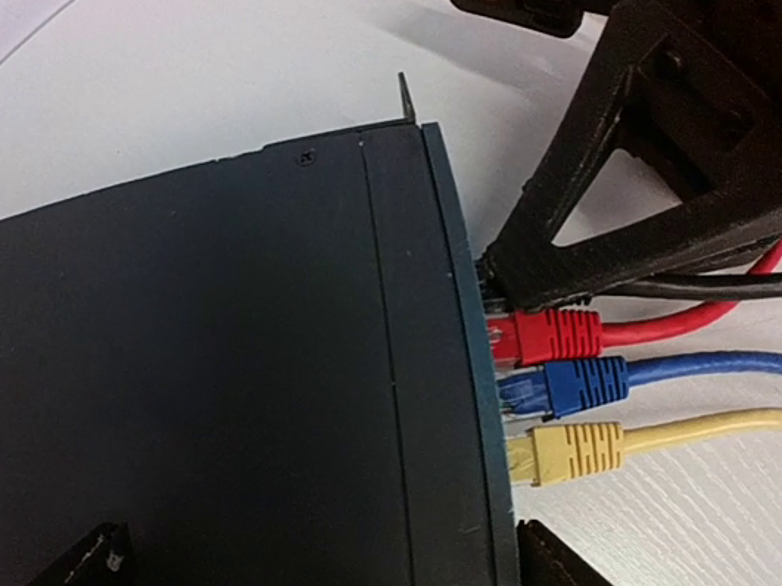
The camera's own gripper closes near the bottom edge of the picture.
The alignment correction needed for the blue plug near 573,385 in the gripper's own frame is fifty-eight millimetres to the right and twenty-six millimetres up.
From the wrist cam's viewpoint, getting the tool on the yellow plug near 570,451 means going up.
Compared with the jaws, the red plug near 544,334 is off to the right.
